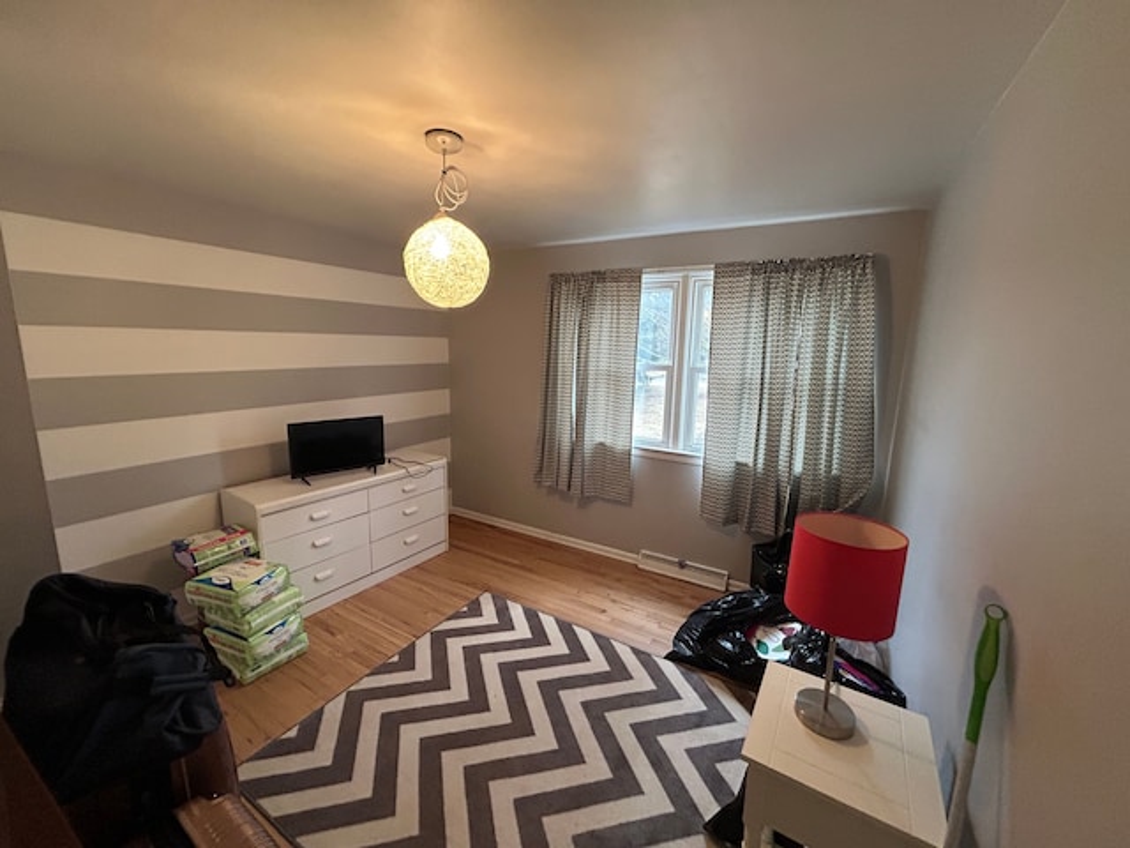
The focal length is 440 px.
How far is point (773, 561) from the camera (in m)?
2.516
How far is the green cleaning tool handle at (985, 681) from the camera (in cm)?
91.8
